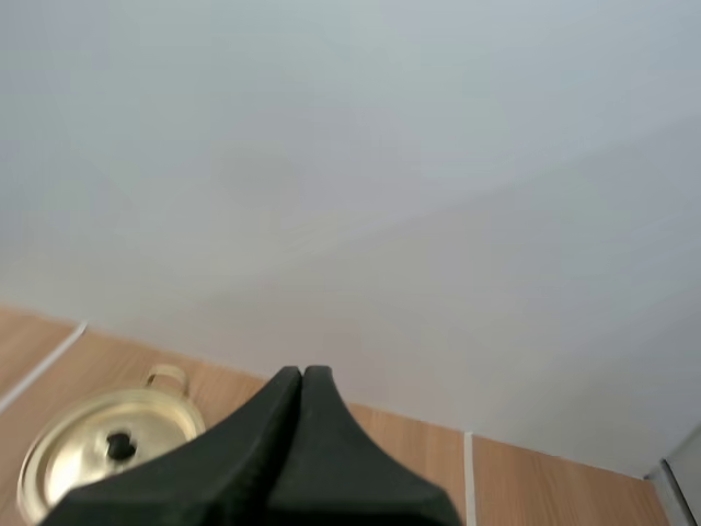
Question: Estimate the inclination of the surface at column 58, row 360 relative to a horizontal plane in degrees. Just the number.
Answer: 0

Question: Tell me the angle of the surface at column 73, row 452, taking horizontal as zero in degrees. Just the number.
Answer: 5

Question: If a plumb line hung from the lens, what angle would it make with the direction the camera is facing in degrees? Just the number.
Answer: 55

